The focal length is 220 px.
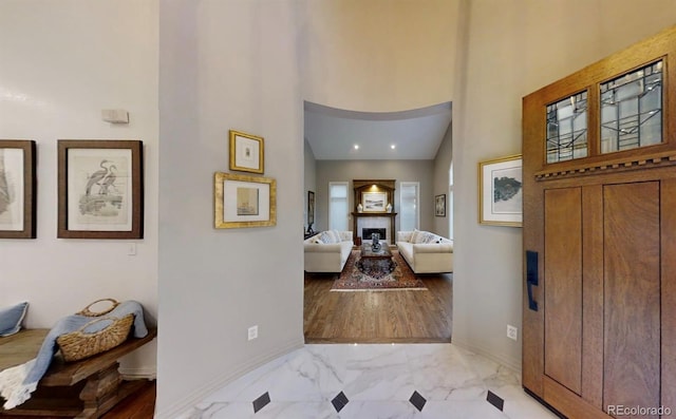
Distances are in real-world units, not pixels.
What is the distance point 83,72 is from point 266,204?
1.76 meters

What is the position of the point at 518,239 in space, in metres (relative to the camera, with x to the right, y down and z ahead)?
(1.49, 0.24, 1.83)

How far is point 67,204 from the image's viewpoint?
1779mm

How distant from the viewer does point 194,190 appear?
1.58 m

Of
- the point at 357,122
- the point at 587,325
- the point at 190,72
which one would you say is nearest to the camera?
the point at 587,325

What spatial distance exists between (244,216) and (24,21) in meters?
2.31

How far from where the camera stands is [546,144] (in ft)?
5.05

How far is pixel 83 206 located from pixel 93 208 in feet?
0.25

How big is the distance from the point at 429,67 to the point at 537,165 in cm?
143

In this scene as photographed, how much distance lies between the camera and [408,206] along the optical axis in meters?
9.03

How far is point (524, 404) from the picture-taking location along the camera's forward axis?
5.10ft

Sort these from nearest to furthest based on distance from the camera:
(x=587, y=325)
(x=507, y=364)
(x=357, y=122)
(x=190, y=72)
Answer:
1. (x=587, y=325)
2. (x=190, y=72)
3. (x=507, y=364)
4. (x=357, y=122)

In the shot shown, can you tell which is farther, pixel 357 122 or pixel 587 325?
pixel 357 122

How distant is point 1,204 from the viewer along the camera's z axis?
69.8 inches

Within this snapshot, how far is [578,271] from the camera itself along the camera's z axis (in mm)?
1360

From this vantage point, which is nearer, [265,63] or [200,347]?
[200,347]

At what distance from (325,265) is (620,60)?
436 centimetres

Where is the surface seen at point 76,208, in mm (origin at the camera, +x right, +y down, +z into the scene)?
(-2103, -8, 1785)

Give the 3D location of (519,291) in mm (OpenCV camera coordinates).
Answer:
(1488, 677, 1823)

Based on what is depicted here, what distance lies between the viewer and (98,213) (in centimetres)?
179

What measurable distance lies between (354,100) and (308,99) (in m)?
0.48

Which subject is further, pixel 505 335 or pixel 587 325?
pixel 505 335

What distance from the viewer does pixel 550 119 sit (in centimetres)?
152
